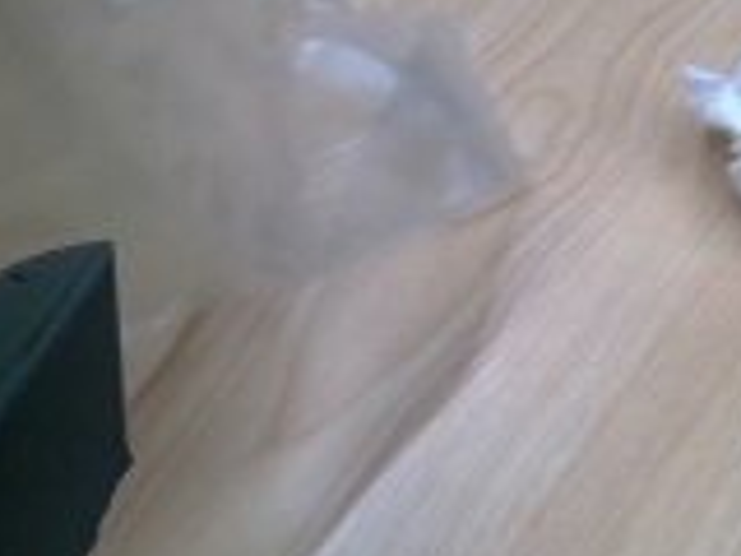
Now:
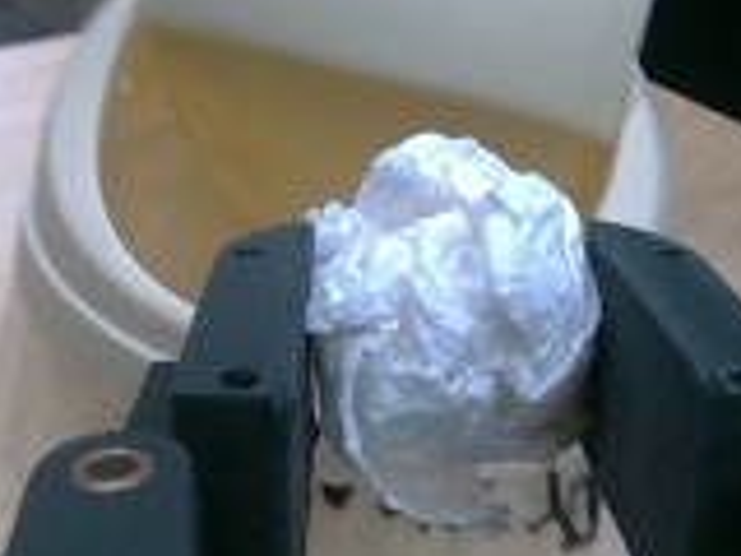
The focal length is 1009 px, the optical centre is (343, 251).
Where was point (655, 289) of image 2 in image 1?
on the gripper
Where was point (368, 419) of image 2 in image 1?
moved
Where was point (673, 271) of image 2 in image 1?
on the gripper
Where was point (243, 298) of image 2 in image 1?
on the gripper
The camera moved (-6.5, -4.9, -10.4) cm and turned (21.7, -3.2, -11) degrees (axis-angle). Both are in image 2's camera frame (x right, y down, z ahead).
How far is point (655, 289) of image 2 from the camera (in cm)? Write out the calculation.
In image 1: it moves with the camera, so can't triangulate
Depth by eye ~ 8.7 cm
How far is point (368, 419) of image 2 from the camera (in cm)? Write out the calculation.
In image 1: it moved, so can't triangulate
Depth by eye ~ 9.0 cm
